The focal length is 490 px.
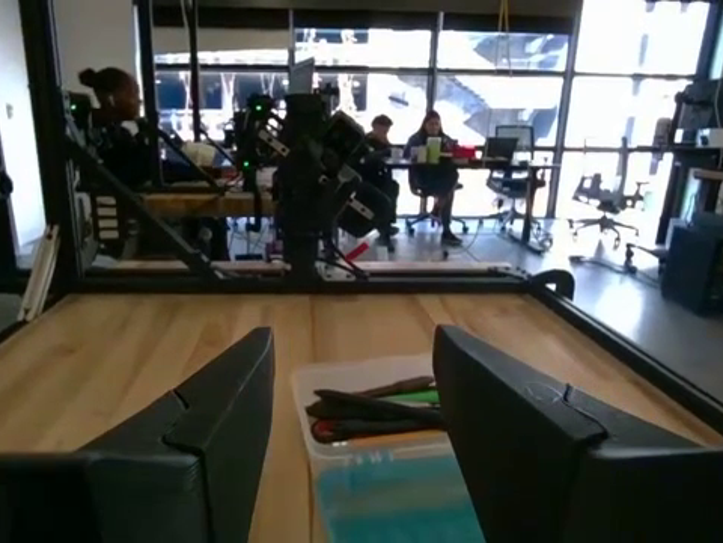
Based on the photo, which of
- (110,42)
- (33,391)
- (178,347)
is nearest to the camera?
(33,391)

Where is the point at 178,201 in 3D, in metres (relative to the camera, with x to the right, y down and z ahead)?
(-0.649, -0.248, 1.685)

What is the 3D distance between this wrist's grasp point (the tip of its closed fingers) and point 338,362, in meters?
0.43

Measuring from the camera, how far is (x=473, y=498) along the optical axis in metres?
0.09

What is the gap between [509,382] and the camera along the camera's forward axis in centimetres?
8.0

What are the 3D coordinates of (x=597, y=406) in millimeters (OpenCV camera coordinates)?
(34, 19, 73)

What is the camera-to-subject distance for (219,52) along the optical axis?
4377 millimetres

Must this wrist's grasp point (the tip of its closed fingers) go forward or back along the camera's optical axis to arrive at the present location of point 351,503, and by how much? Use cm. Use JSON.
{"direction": "forward", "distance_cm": 22.8}

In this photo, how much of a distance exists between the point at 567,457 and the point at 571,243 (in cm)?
484.7

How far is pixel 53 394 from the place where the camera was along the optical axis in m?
0.44

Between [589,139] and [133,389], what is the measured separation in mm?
5078

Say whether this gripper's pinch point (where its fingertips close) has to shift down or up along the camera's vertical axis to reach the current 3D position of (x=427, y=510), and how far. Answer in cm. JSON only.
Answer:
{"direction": "down", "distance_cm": 14.3}

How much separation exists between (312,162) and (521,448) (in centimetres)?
53.3

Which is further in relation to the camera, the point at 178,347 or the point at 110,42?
the point at 110,42

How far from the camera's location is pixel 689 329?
2.96 meters

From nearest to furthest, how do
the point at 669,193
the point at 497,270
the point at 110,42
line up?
the point at 497,270 < the point at 110,42 < the point at 669,193

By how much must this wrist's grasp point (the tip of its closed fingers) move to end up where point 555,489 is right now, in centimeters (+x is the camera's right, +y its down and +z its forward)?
(2.5, 1.0, -4.3)

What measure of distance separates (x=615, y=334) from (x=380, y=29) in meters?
4.53

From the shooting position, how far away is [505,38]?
15.129 ft

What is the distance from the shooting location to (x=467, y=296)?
2.549 ft

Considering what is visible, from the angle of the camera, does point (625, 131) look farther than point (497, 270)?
Yes

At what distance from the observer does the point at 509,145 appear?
4.64 meters

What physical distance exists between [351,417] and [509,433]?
37.3 centimetres

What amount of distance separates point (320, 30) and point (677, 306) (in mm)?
3606

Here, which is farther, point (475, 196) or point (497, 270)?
point (475, 196)

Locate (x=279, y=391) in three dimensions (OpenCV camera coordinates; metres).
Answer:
(-0.081, 0.117, 0.473)

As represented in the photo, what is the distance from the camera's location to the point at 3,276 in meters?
0.73
